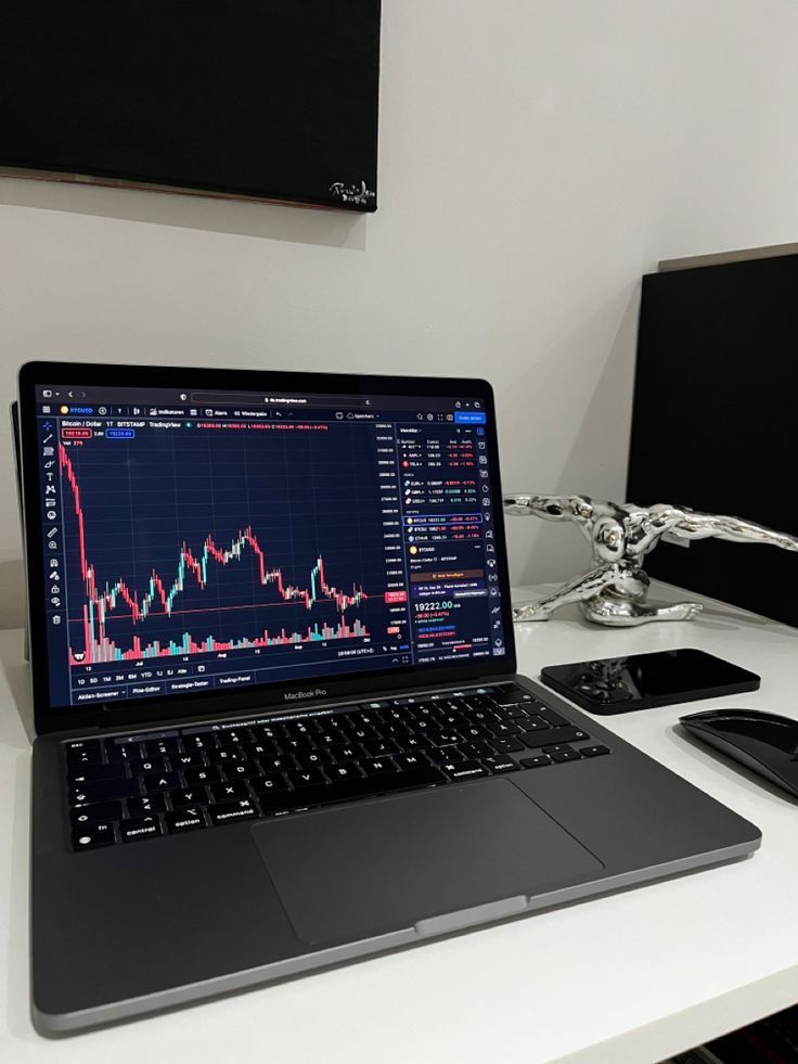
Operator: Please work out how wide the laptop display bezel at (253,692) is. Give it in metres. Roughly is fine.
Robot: 0.26
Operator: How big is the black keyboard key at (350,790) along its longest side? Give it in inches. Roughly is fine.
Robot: 3
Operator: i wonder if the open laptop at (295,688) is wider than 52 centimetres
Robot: no
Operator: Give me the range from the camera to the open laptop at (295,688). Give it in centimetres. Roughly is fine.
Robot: 69
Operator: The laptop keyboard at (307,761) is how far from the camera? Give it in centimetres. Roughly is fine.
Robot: 62
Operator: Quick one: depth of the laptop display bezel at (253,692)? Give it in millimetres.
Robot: 680
